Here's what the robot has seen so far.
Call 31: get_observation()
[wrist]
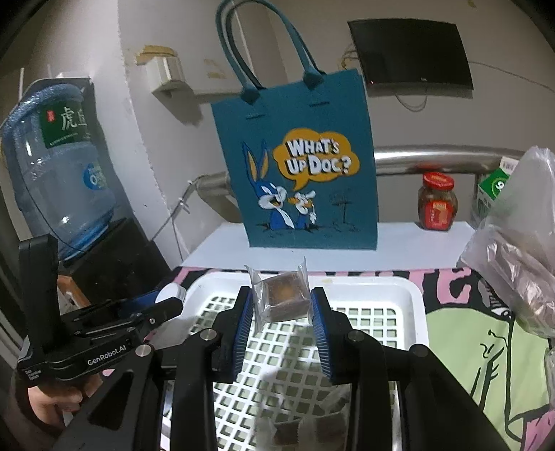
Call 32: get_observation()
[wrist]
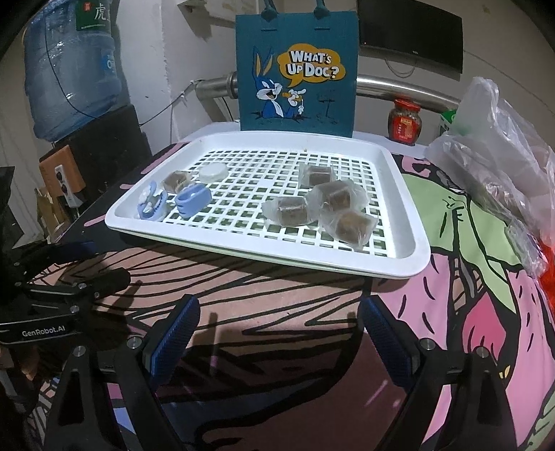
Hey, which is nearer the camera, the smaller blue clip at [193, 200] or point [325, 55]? the smaller blue clip at [193, 200]
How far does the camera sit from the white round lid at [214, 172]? 26.6 centimetres
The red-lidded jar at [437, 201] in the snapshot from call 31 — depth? 31.5 centimetres
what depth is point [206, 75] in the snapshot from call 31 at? 55.5 centimetres
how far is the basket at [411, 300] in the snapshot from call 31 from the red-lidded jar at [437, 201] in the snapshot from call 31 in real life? 21.8 centimetres
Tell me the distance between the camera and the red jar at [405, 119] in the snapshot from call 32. 39.0 centimetres
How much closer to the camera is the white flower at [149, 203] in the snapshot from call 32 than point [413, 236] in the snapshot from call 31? 14.9 centimetres
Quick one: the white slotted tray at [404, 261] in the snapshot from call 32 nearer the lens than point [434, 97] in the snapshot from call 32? yes
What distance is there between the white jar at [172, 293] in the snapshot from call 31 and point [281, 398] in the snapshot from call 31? 15.1 centimetres
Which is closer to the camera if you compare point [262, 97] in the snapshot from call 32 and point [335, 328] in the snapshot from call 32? point [335, 328] in the snapshot from call 32
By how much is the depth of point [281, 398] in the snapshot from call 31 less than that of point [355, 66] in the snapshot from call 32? 16.8 centimetres
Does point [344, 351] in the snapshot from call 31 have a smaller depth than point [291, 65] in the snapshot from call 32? yes
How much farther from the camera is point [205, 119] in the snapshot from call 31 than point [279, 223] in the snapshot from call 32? 37.6 centimetres
